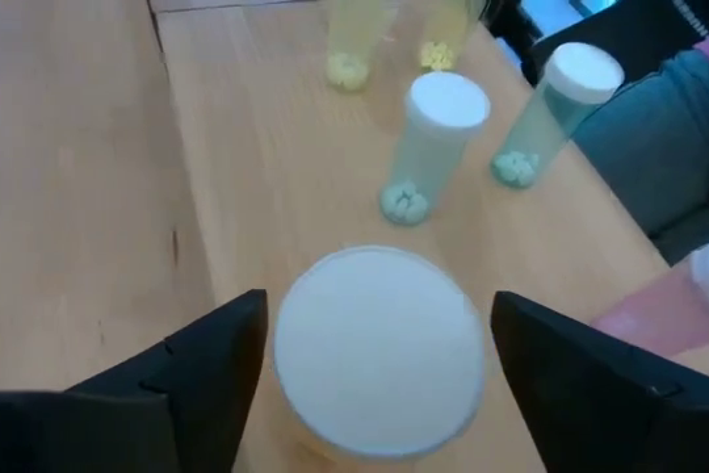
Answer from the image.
**Question:** If a depth map placed the bottle at (447, 103) at the distance where the round white cap at (380, 347) really is, would the mapped distance for the bottle at (447, 103) be too high or too low?
**Answer:** too low

**Question:** If a sonar at the camera pinged, whose echo would come back first, the round white cap at (380, 347) or the bottle at (447, 103)?
**Answer:** the round white cap

